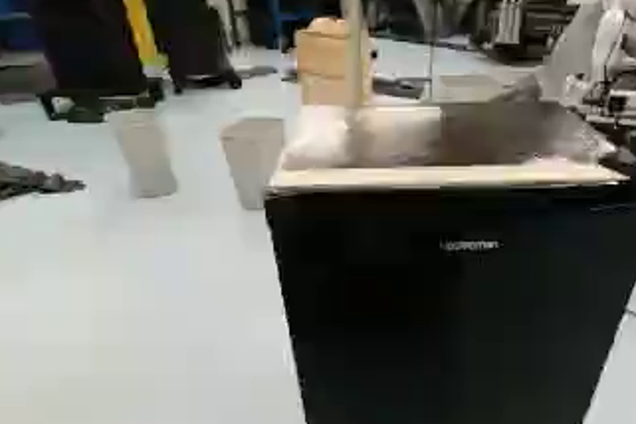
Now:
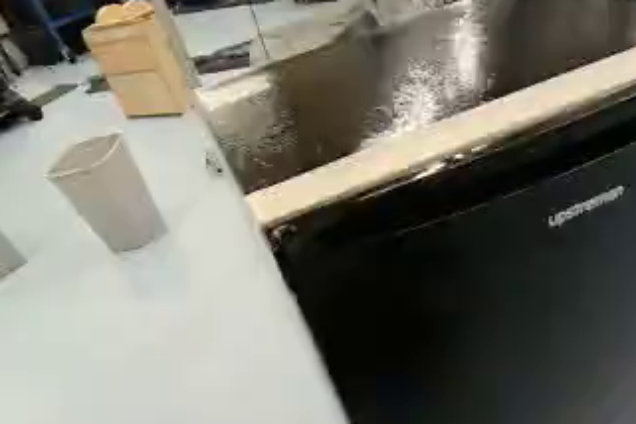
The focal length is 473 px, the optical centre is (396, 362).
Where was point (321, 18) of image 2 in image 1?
[499, 78]
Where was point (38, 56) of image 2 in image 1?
[259, 38]
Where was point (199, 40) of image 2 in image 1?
[390, 65]
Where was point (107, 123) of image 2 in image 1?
[284, 109]
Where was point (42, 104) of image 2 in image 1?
[245, 77]
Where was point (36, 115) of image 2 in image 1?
[236, 84]
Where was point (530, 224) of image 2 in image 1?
[427, 246]
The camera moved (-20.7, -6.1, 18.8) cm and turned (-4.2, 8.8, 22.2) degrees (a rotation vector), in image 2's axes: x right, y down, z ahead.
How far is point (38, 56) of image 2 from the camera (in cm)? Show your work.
In image 1: (259, 38)
Lens distortion: too large to triangulate
Estimated depth ≈ 531.9 cm
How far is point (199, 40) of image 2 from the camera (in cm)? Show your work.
In image 1: (390, 65)
Lens distortion: small
Corrected for the turn = (390, 65) rotated by (4.2, -8.8, -22.2) degrees = (187, 45)
Disparity in x = 187 − 199 = -12 px
Pixels from centre = 187 − 396 = -209 px
Depth = (focal length × move right − pixels from centre × move ahead) ÷ disparity = (473 × (-20.7) − (-209) × 18.8) ÷ (-12) = (-9791.1 − (-3929.2)) ÷ (-12) = -5861.9 ÷ (-12) = 488.5 cm
